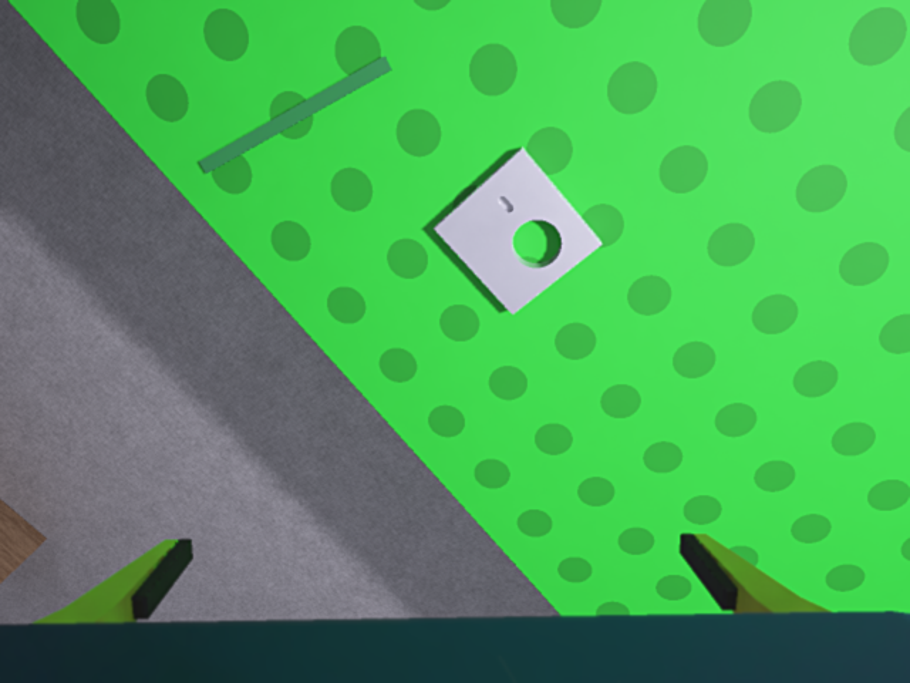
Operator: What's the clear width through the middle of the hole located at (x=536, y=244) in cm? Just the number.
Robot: 3.2
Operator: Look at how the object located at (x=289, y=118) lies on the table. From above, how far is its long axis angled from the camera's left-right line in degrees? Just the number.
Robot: 26
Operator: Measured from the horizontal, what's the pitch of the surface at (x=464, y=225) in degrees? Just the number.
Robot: 0
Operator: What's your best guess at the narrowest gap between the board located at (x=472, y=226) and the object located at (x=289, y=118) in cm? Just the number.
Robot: 8.6
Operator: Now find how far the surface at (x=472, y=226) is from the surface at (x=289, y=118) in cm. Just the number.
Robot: 13.4
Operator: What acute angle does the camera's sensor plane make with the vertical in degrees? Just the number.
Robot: 65
